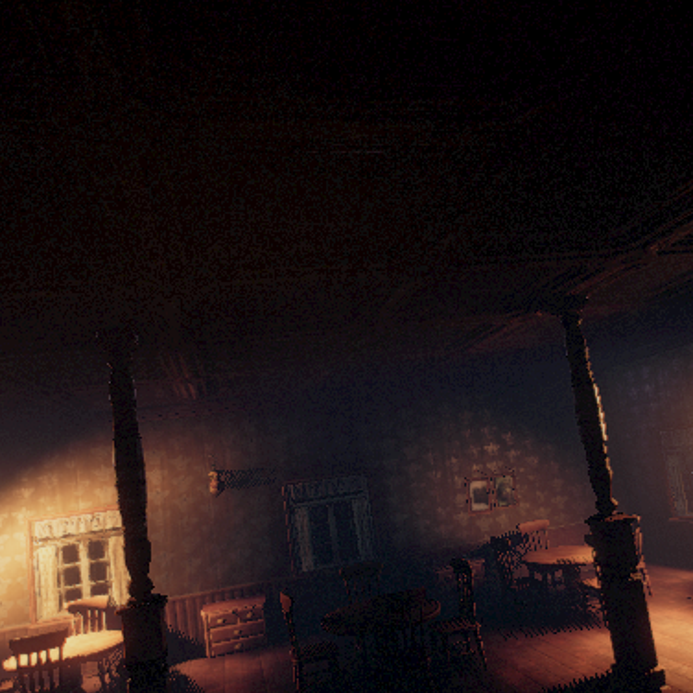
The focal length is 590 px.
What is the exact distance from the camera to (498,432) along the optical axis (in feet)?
36.2

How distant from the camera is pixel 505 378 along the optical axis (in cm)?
1122

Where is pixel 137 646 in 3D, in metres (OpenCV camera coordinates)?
(-1.68, 2.41, 4.60)

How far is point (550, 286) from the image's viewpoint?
18.6ft

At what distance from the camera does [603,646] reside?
22.0ft

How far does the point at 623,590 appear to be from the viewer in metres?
5.51

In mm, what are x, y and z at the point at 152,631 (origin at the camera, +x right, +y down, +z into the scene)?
(-1573, 2311, 4644)

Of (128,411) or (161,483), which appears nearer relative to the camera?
(128,411)

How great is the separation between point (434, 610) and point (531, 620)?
8.58 feet

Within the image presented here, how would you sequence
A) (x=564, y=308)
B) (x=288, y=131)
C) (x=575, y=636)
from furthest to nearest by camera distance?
(x=575, y=636)
(x=564, y=308)
(x=288, y=131)

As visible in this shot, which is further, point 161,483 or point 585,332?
point 161,483

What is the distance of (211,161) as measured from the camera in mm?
2756

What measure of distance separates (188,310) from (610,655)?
5933 mm

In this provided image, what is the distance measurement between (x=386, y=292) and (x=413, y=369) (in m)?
4.62

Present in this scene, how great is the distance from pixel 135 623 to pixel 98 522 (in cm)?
518

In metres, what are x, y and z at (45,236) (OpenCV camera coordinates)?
(-1.61, -0.58, 3.27)

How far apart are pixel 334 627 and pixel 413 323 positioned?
3453 mm

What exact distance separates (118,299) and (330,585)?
708 cm

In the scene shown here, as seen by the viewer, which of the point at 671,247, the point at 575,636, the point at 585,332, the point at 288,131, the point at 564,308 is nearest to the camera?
the point at 288,131

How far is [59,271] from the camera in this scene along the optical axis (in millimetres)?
3753

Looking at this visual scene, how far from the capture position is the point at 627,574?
5574 millimetres

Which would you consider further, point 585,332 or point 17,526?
point 17,526

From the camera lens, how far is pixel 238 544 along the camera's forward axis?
966cm
